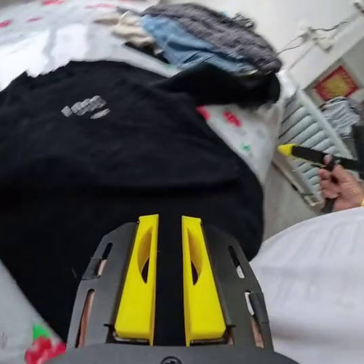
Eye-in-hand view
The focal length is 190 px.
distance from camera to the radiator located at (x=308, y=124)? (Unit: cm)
164.5 centimetres.
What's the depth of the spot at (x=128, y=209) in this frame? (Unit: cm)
29.2 centimetres.
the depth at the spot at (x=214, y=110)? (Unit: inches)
22.5 inches.
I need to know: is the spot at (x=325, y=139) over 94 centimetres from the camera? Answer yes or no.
Yes.
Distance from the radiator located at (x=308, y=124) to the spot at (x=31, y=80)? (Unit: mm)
2092 millimetres.
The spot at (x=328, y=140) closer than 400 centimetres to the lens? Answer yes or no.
Yes.
